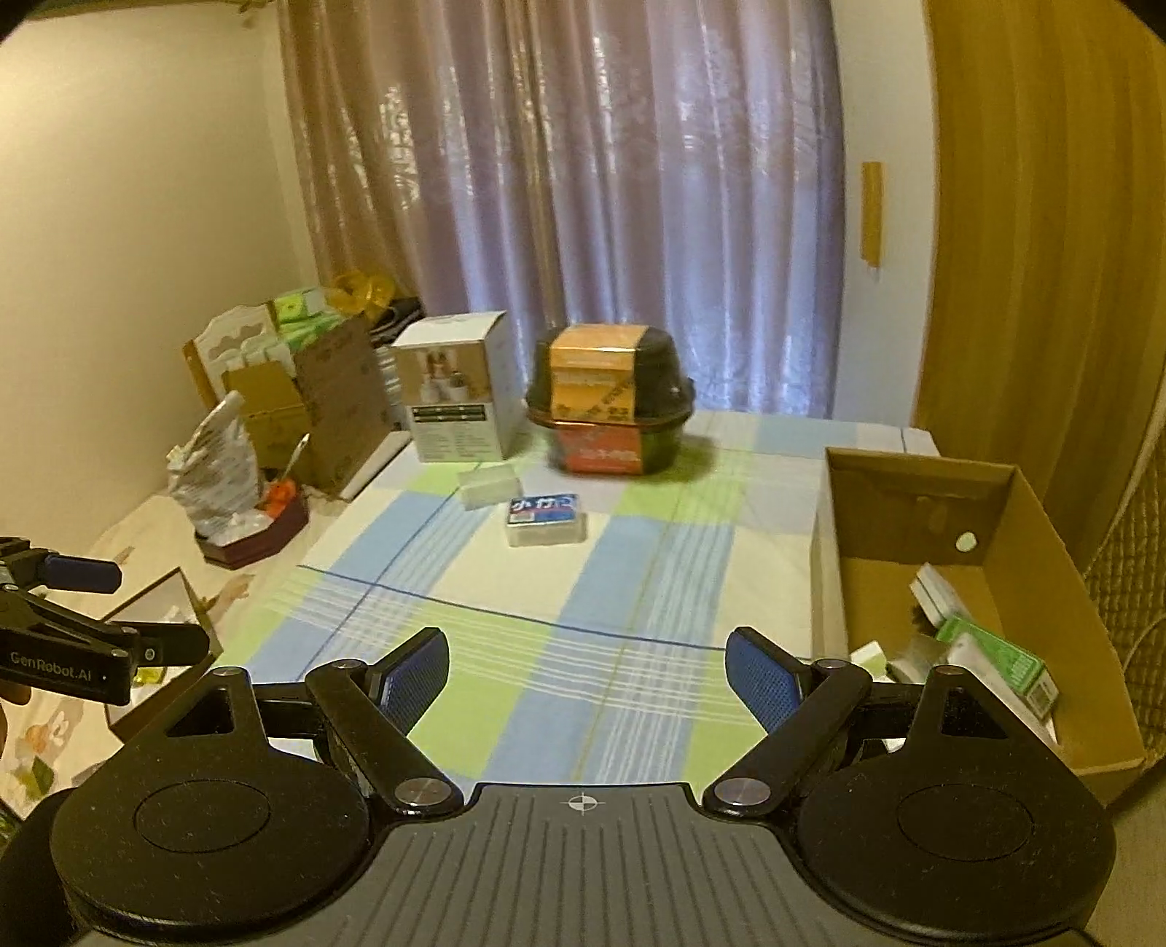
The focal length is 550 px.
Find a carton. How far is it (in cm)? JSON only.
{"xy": [455, 363], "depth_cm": 67.0}
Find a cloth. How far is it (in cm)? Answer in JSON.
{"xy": [589, 653], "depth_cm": 47.1}
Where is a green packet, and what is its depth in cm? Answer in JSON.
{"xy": [1018, 666], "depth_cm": 28.3}
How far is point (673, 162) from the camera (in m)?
1.307
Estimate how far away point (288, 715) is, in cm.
8.1
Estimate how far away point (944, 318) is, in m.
0.618
